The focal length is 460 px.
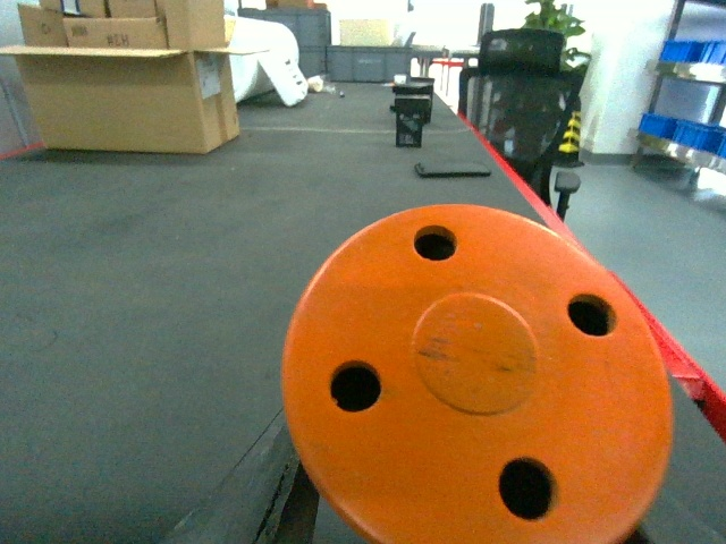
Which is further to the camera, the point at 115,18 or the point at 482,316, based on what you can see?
the point at 115,18

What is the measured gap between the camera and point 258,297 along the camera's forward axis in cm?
57.1

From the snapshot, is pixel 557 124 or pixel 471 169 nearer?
pixel 471 169

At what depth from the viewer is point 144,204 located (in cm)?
86.9

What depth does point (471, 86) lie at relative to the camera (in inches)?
77.30

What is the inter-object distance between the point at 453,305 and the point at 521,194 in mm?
944

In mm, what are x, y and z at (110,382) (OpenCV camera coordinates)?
(-249, 95, 432)

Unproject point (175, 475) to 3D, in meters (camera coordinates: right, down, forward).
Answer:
(-0.150, 0.148, 0.348)

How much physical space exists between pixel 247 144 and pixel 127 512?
115.6cm

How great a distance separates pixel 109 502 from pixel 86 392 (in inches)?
5.02

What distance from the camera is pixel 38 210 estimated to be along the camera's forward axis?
83.8 centimetres

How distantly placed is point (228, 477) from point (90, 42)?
4.572 ft

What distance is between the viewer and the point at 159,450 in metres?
0.366

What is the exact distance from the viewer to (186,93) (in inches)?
44.44

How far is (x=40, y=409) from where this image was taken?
1.319 ft

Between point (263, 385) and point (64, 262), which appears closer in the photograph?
point (263, 385)

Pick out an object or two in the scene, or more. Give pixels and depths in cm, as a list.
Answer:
- orange cap [477, 373]: 7.3 cm

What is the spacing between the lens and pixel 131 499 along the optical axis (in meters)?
0.334
